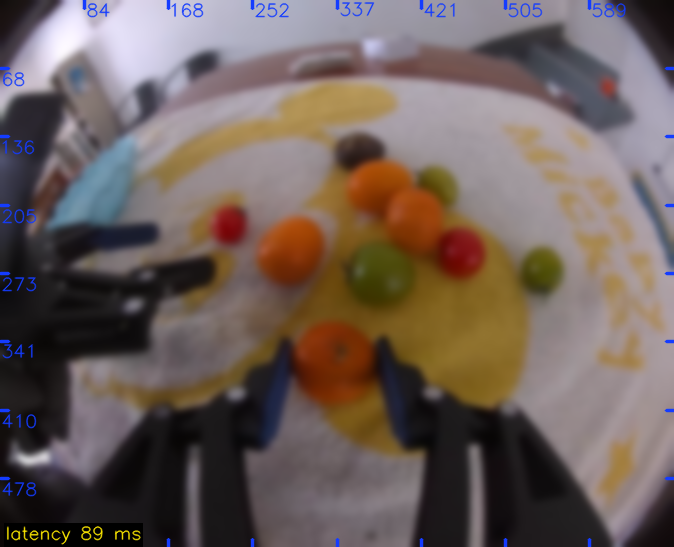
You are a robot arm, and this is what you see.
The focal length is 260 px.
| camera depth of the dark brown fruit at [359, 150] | 18.2 cm |
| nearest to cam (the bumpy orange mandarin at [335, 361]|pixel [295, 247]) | The bumpy orange mandarin at [335, 361] |
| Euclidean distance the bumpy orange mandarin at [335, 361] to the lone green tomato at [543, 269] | 12.7 cm |
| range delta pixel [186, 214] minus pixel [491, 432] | 14.8 cm |
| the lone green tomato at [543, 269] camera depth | 11.5 cm |
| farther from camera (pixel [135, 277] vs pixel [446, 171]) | Pixel [446, 171] |
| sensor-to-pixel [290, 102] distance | 28.7 cm |
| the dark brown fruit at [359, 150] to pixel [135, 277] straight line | 17.2 cm |
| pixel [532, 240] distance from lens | 14.7 cm |
